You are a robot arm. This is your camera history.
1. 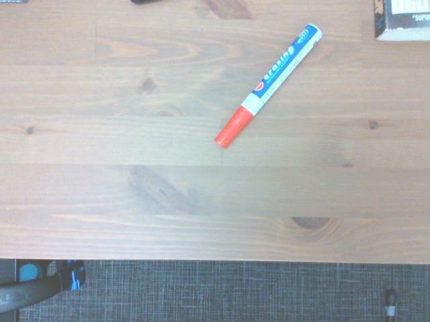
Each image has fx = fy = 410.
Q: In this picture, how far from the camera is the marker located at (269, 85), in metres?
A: Depth: 0.355 m.
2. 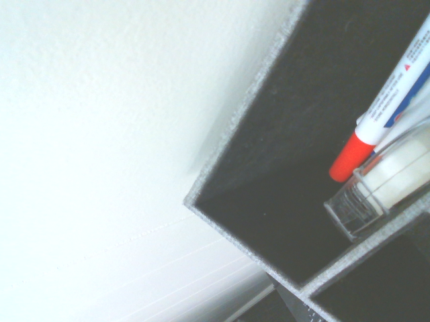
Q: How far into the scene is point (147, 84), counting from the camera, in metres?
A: 0.141 m or so.
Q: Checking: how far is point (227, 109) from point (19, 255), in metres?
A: Close to 0.119 m.
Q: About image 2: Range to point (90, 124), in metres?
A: Somewhere near 0.141 m.
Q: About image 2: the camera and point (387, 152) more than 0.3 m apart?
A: no
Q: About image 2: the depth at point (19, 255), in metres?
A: It's about 0.192 m away.
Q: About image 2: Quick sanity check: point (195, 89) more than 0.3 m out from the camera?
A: no
